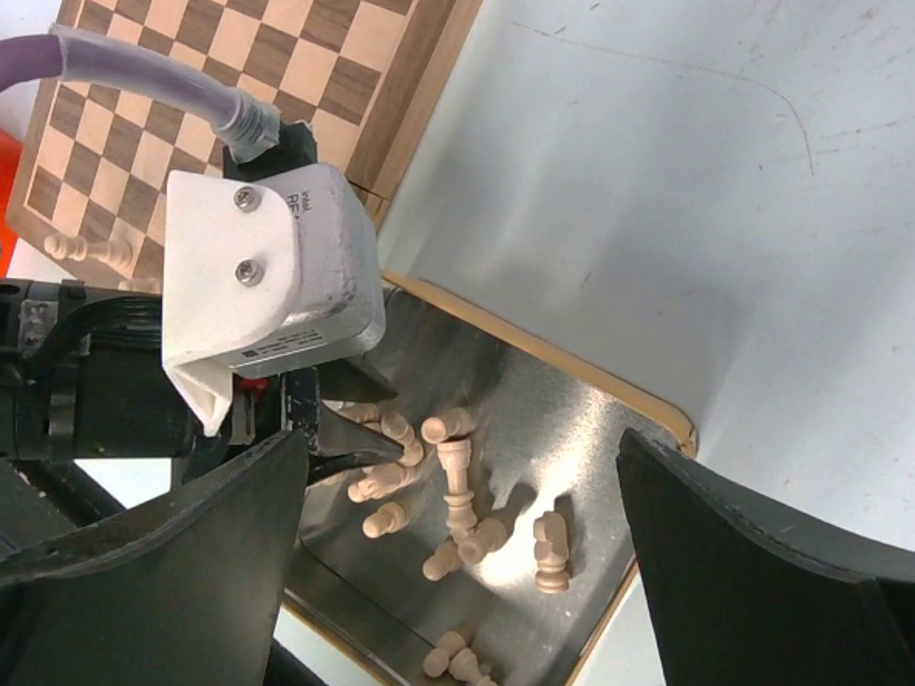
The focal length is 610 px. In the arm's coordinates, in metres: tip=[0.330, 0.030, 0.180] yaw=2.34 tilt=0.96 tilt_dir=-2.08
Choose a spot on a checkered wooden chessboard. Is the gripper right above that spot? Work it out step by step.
Checkered wooden chessboard: at (343, 65)
Where the gripper would land: (587, 411)
Gap right in the picture ≈ -0.123 m
Gap up in the picture ≈ 0.185 m
Picture right, in the arm's axes = (cos(yaw), sin(yaw)) = (cos(2.34), sin(2.34)) = (-0.696, 0.718)
Picture up, in the arm's axes = (-sin(yaw), cos(yaw)) = (-0.718, -0.696)
Move = gap right × picture right + gap up × picture up = -0.123 × (-0.696, 0.718) + 0.185 × (-0.718, -0.696) = (-0.047, -0.217) m
Target = tip + move = (0.330, 0.030) + (-0.047, -0.217) = (0.283, -0.187) m
Distance to move = √((-0.047)² + (-0.217)²) = 0.222 m
Lined up (within 0.02 m)? 0.222 ≥ 0.02, so no
